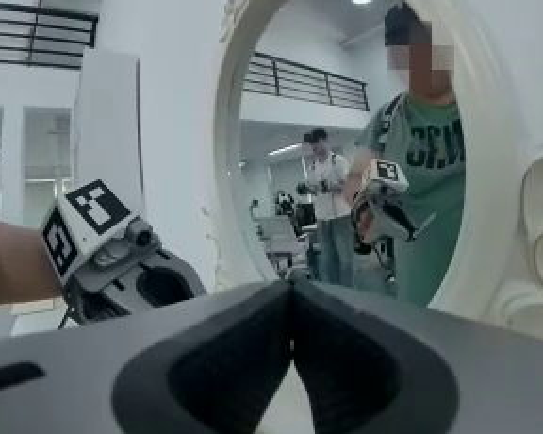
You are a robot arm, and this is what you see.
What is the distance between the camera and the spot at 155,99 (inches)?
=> 37.4 in
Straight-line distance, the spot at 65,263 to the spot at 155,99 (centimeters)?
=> 87.4 cm
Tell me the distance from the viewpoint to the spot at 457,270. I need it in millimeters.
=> 244 mm
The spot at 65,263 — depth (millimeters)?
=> 248 mm
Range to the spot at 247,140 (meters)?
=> 0.556 m
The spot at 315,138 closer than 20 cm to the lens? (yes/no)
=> no
